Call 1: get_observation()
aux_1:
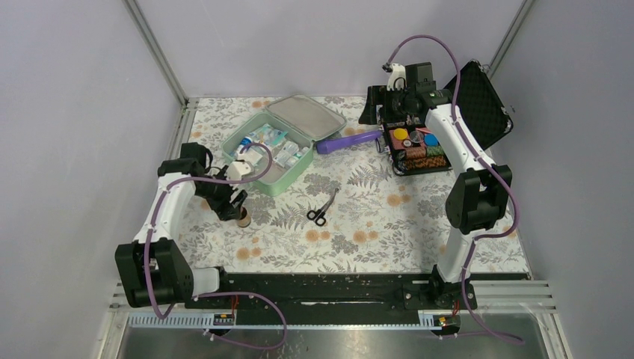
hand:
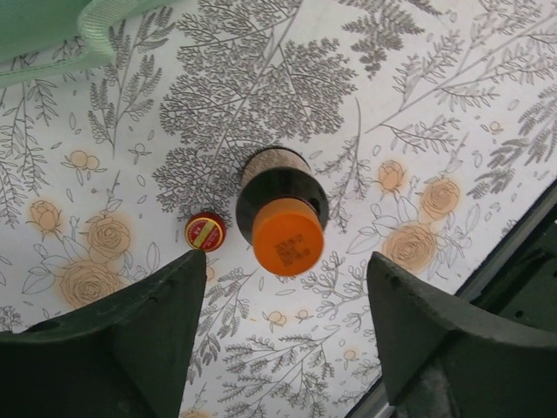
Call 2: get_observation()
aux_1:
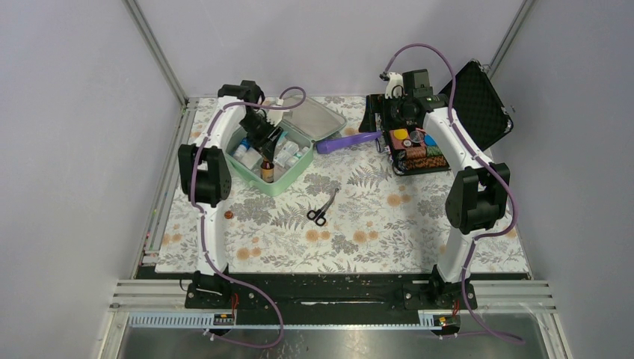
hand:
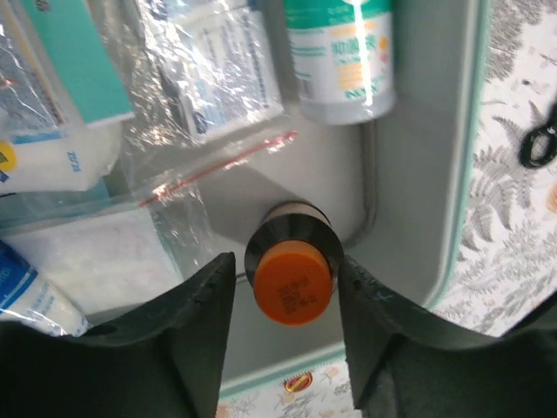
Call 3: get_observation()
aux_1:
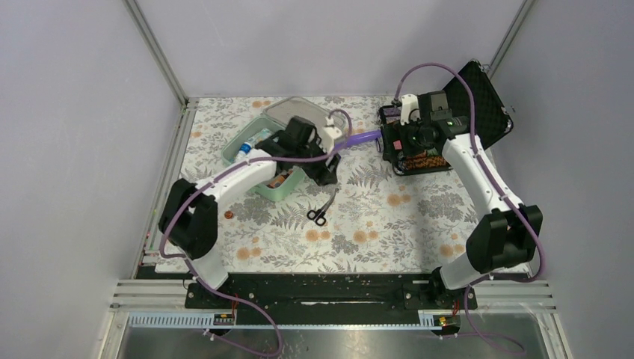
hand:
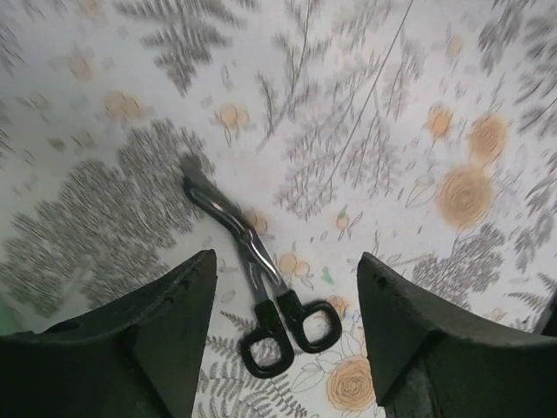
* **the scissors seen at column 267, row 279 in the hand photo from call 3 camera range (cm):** 22.8
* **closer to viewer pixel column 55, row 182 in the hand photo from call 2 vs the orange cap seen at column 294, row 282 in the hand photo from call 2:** orange cap seen at column 294, row 282 in the hand photo from call 2
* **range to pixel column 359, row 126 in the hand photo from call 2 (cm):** 21.4
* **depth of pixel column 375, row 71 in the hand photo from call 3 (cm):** 22.6
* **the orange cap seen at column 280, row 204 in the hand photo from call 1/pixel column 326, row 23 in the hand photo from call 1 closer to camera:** orange cap seen at column 280, row 204 in the hand photo from call 1
